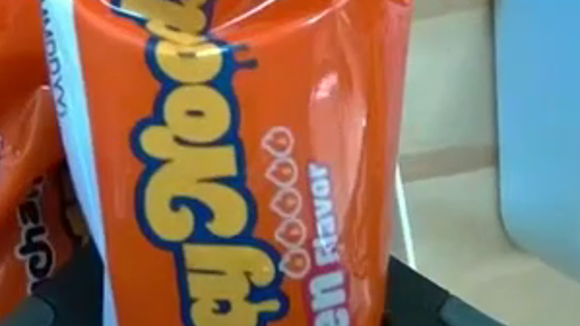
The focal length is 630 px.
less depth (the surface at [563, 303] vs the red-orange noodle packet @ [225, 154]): red-orange noodle packet @ [225, 154]
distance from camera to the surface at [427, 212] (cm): 25
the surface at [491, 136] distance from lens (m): 0.26
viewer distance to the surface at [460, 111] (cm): 25
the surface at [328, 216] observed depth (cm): 7
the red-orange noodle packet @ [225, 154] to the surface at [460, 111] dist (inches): 8
